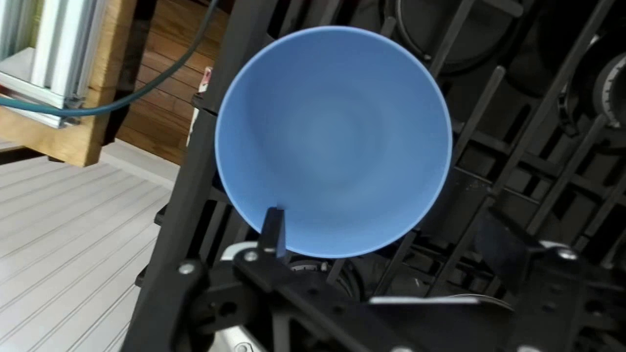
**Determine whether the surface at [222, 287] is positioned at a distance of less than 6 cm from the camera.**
No

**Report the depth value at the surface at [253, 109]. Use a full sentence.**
Seen from the camera, the surface at [253, 109] lies at a depth of 28.9 cm.

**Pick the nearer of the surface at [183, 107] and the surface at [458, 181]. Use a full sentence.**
Of the surface at [183, 107] and the surface at [458, 181], the lower depth value goes to the surface at [458, 181].

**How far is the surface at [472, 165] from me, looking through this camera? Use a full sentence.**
In camera coordinates, the surface at [472, 165] has a depth of 35.2 cm.

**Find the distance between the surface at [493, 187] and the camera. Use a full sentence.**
In camera coordinates, the surface at [493, 187] has a depth of 33.1 cm.

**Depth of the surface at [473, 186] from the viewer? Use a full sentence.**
The image puts the surface at [473, 186] at a depth of 35.8 cm.

